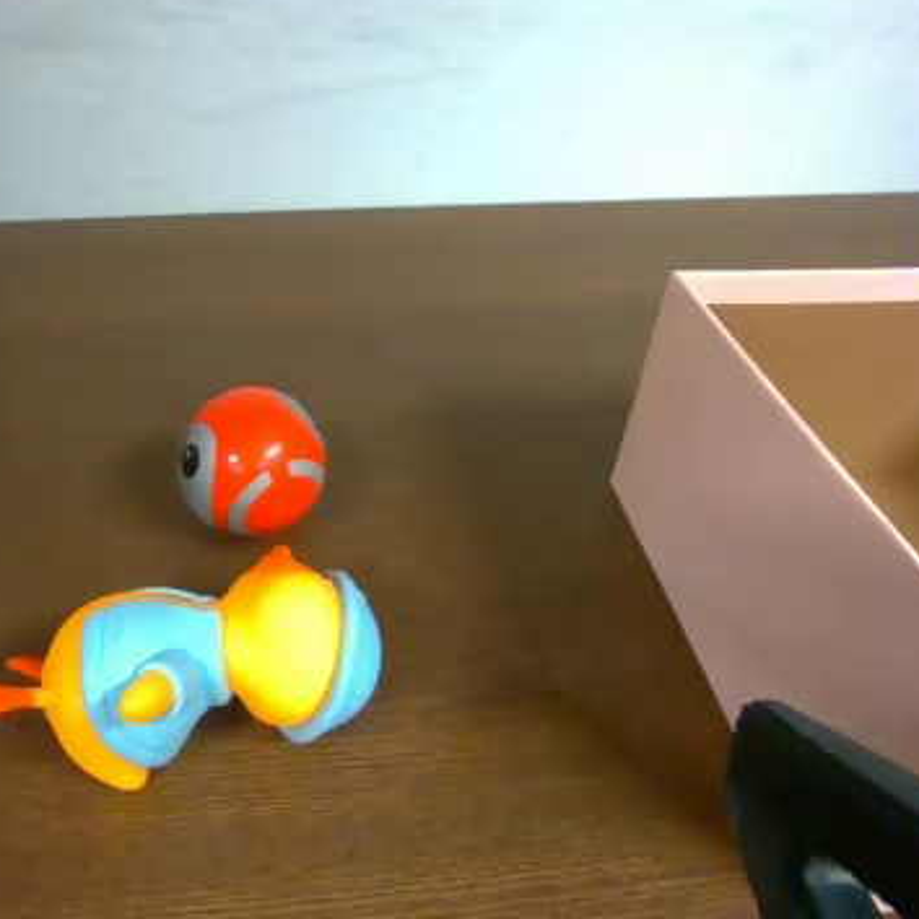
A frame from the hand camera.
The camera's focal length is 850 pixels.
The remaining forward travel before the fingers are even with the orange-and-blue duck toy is 0.12 metres.
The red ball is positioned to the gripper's left.
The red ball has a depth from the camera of 0.31 metres.
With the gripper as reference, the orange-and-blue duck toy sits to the left.
